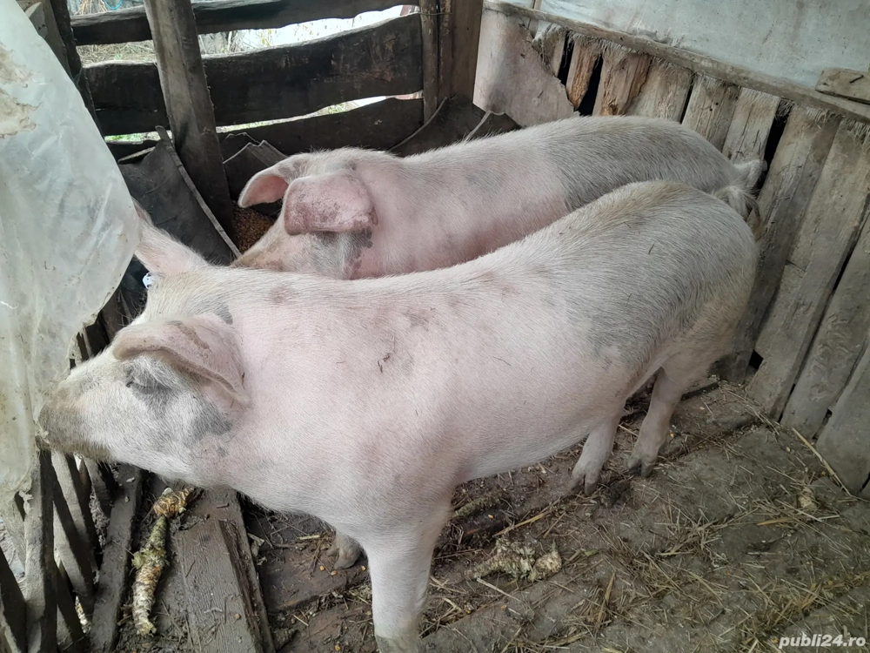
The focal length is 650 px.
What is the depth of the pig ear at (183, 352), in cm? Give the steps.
Opposite edges: (112, 345), (247, 395)
Physical size ≈ 16.1 cm
Apparent size = √((247 − 112)² + (395 − 345)²) = 144 px
Distance = focal length × physical size / apparent size = 650 × 16.1 / 144 = 72.7 cm
